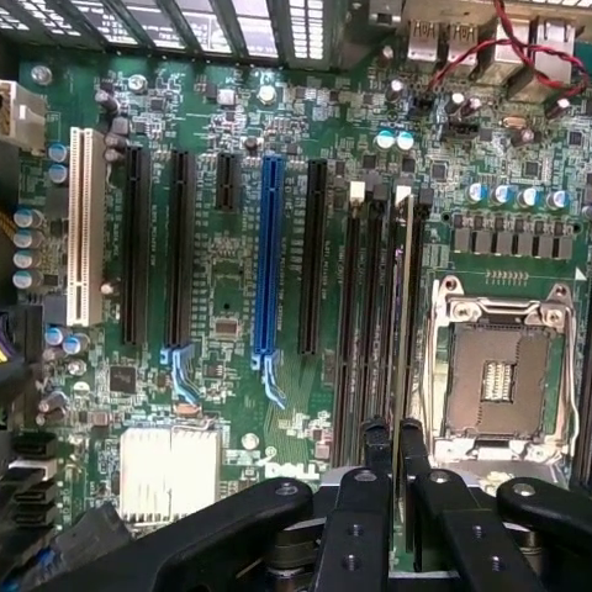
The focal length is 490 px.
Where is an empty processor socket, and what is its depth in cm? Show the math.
Pixel: (496, 382)
Edges: (493, 435), (502, 328)
Size in pixels = √((502 - 493)² + (435 - 328)²) = 107 px
Real size ≈ 5.4 cm
Distance = focal length · real size / size in pixels = 490 · 5.4 / 107 = 24.7 cm
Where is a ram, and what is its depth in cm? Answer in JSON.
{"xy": [398, 297], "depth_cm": 23.2}
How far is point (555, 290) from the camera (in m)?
0.243
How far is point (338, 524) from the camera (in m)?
0.087
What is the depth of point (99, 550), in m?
0.187
